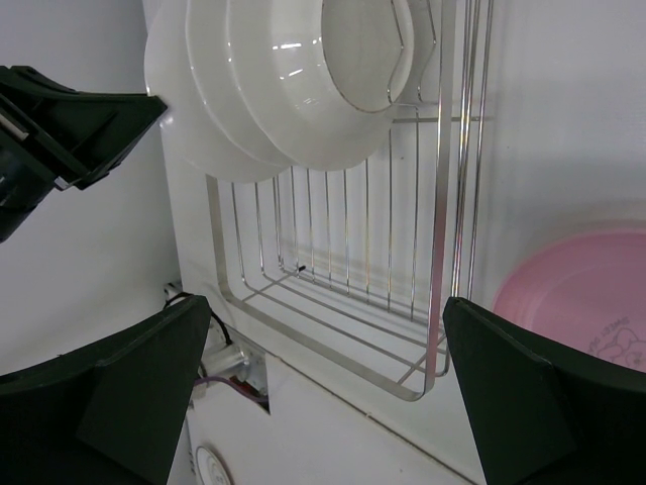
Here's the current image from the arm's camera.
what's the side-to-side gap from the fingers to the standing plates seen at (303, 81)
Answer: Roughly 0.013 m left for the standing plates seen at (303, 81).
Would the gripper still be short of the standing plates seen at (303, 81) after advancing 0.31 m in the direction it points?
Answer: no
